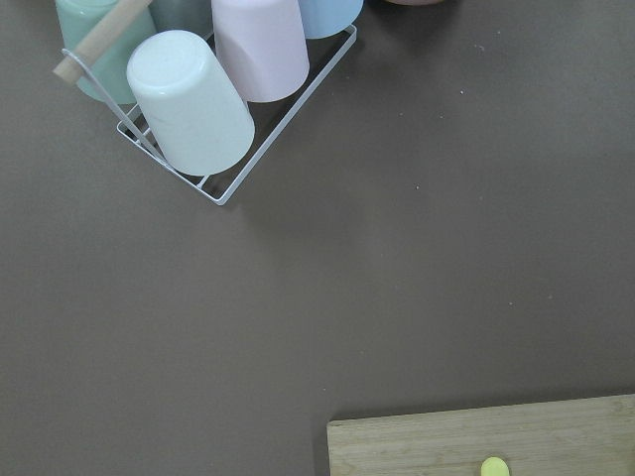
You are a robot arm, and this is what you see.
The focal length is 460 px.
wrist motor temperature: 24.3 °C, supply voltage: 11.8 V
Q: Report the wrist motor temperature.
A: 24.3 °C
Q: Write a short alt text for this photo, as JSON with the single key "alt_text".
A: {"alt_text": "Pastel cups upside down in a wire rack on a dark grey surface, with part of a wooden board at the lower right."}
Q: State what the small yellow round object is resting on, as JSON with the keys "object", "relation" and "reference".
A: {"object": "small yellow round object", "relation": "on", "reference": "wooden board"}
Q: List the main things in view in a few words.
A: wire rack, pastel cups, wooden board, small yellow round object
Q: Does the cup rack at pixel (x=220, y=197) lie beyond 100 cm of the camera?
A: nope
